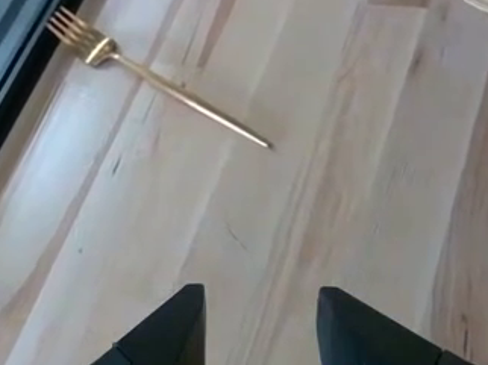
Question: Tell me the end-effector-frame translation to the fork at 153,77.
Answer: You'd move 6.3cm to the left, 3.7cm up and 27.4cm forward.

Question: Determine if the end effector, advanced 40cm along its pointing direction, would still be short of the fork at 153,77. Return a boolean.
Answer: False

